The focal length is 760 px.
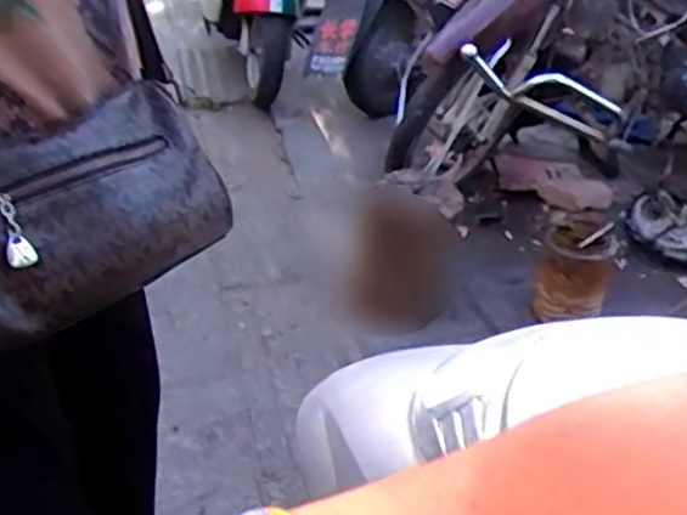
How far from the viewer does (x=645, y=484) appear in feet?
0.573

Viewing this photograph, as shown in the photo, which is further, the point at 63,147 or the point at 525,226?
the point at 525,226

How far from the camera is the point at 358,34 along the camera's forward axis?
2.563 meters

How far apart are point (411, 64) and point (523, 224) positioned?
66.8 centimetres

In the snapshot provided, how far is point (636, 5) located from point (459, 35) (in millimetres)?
518

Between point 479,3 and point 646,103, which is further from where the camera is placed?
point 646,103

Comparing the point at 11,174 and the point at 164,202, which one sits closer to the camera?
the point at 11,174

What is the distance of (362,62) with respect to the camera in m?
2.643

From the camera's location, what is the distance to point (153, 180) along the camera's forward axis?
0.562 metres

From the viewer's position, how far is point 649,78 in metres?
2.203

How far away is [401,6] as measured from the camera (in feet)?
8.556

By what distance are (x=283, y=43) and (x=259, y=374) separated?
152.6 centimetres

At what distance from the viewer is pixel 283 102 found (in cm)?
282.7

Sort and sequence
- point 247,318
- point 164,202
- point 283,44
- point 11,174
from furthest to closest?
point 283,44
point 247,318
point 164,202
point 11,174

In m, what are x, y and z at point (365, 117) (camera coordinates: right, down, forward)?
(0.079, -0.514, 2.798)

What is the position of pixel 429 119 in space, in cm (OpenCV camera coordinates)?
(22.8, -36.6, 203.8)

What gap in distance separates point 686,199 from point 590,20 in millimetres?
561

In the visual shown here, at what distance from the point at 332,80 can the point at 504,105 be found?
30.89 inches

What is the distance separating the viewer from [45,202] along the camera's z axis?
51.2 centimetres

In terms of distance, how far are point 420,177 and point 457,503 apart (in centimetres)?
161.4

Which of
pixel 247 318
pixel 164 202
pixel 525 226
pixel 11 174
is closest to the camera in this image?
pixel 11 174

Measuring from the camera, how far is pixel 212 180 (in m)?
0.612

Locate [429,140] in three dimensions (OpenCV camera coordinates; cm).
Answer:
(24.0, -32.8, 214.5)
